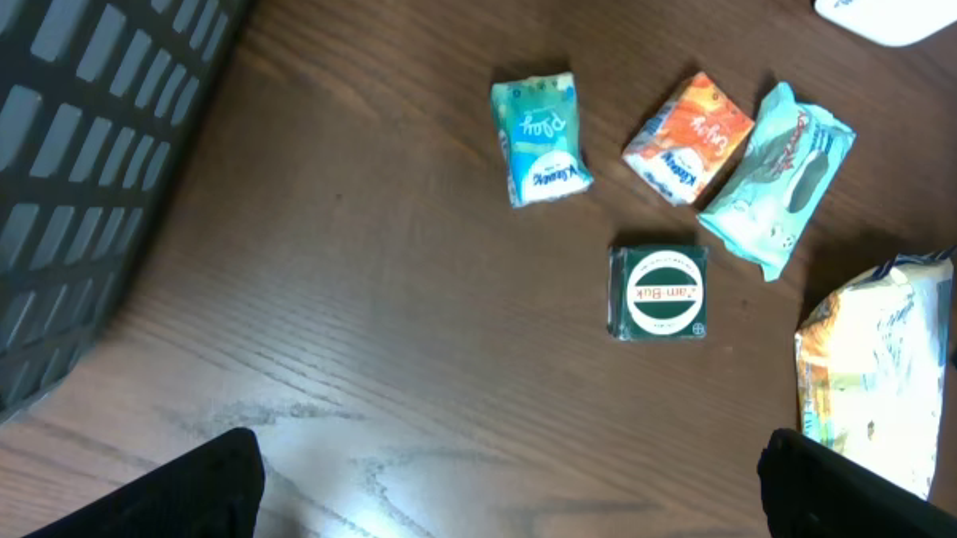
gap between jaw tips and the dark-green box at (656, 271), in inches?
Answer:
10.5
